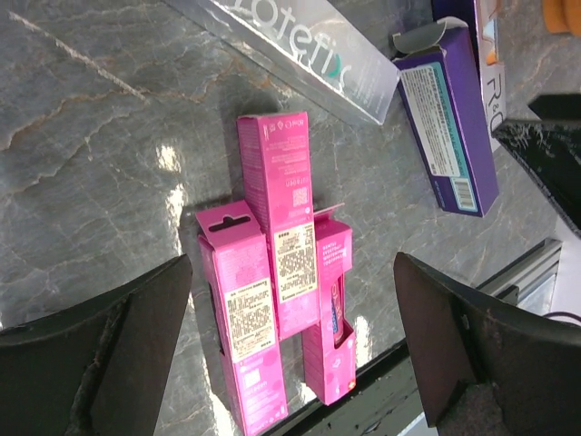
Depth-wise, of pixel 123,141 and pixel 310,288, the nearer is pixel 123,141.
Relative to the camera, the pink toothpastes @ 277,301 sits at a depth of 9.9 in.
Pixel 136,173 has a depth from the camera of 8.1 in.
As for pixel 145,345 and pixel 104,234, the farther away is pixel 104,234.
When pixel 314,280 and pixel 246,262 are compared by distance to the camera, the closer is pixel 246,262.
